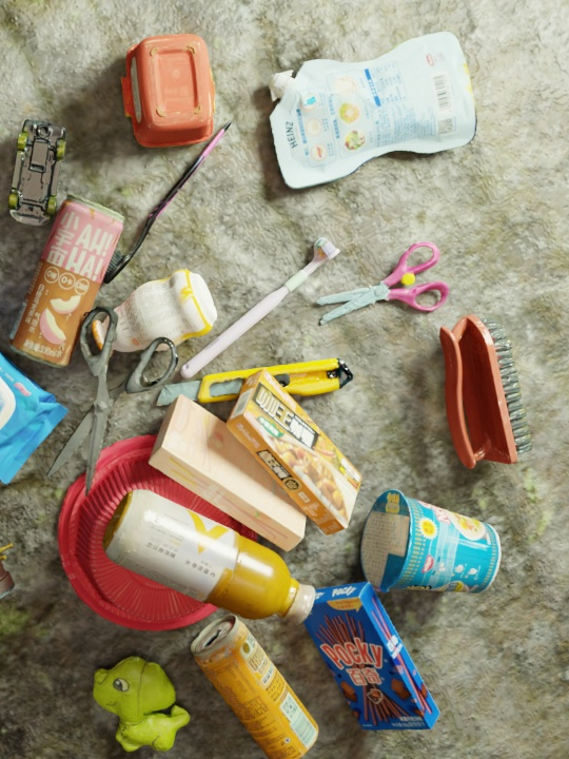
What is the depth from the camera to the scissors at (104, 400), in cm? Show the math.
Opposite edges: (103, 306), (47, 478)
Physical span parallel to the image plane: about 16.0 cm
Apparent span = sqrt((103 - 47)^2 + (478 - 306)^2) = 181 px
Focal length: about 970 px
Distance = focal length * physical span / apparent span = 970 * 16.0 / 181 = 85.7 cm
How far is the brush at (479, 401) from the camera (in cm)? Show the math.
Opposite edges: (468, 314), (499, 462)
Physical span parallel to the image plane: about 14.6 cm
Apparent span = sqrt((499 - 468)^2 + (462 - 314)^2) = 151 px
Distance = focal length * physical span / apparent span = 970 * 14.6 / 151 = 93.8 cm
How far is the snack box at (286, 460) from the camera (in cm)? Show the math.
Opposite edges: (240, 388), (351, 514)
Physical span parallel to the image plane: about 15.6 cm
Apparent span = sqrt((351 - 240)^2 + (514 - 388)^2) = 168 px
Distance = focal length * physical span / apparent span = 970 * 15.6 / 168 = 90.1 cm
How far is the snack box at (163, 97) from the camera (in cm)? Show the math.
Opposite edges: (168, 34), (168, 147)
Physical span parallel to the image plane: about 9.8 cm
Apparent span = 147 - 34 = 113 px
Distance = focal length * physical span / apparent span = 970 * 9.8 / 113 = 84.1 cm
